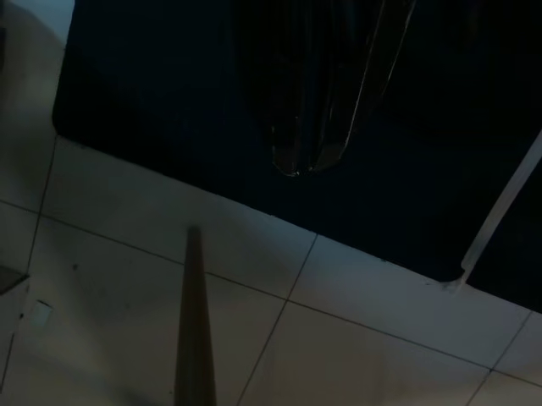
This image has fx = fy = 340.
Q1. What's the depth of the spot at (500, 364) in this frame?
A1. ~881 mm.

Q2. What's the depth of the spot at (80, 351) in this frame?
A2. ~832 mm.

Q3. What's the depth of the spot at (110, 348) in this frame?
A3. ~831 mm.

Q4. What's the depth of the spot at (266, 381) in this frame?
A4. ~877 mm.

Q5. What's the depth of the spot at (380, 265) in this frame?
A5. ~779 mm.

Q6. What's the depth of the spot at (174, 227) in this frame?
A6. ~739 mm.

